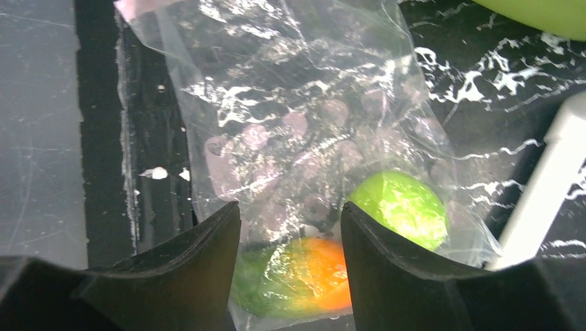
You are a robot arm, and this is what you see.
If the photo were rotated 180 degrees, which side of the green-and-orange fruit seen at (305, 272) would the green apple seen at (401, 207) be on, left or right?
left
Would a small move of the gripper to the camera's right take it farther from the green apple seen at (401, 207)?
no
